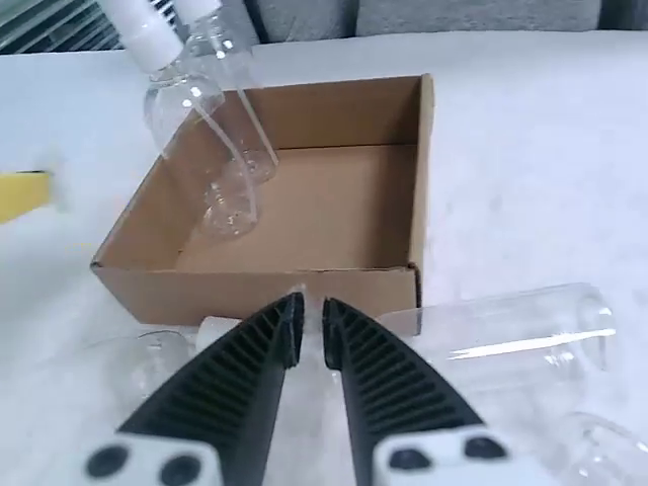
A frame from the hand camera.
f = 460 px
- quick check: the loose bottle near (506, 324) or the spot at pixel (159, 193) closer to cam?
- That would be the loose bottle near (506, 324).
